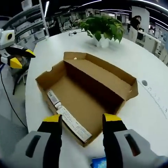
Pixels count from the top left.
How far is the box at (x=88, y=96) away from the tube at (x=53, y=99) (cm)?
13.5 centimeters.
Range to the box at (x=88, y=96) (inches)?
11.1 inches.
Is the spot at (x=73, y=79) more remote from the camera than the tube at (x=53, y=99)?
Yes.
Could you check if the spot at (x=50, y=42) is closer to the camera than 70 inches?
Yes.
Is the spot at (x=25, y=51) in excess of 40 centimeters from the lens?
No.
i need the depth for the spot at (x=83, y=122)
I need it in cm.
22.1 centimeters.
